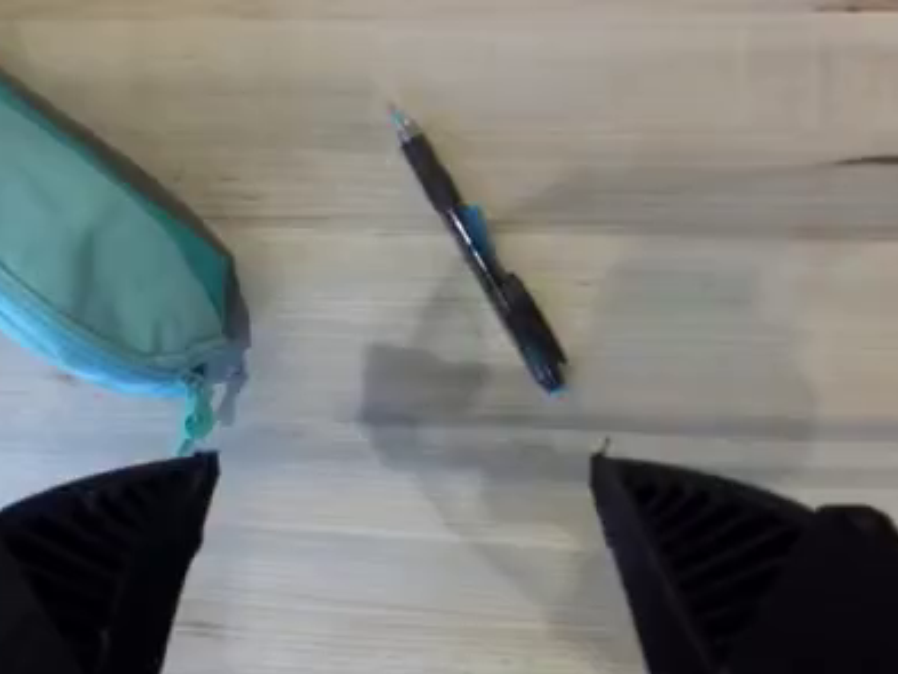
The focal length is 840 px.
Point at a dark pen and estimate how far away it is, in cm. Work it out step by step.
Position in the image: (510, 298)
Edges: (400, 110), (561, 386)
Span in pixels = sqrt((561 - 400)**2 + (386 - 110)**2) = 320 px
Physical span ~ 14.2 cm
Depth = focal length * physical span / span in pixels = 840 * 14.2 / 320 = 37.3 cm
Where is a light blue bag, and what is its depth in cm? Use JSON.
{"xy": [94, 270], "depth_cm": 32.7}
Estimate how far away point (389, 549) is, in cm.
40.7
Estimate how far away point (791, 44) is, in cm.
34.8
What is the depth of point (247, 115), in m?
0.381
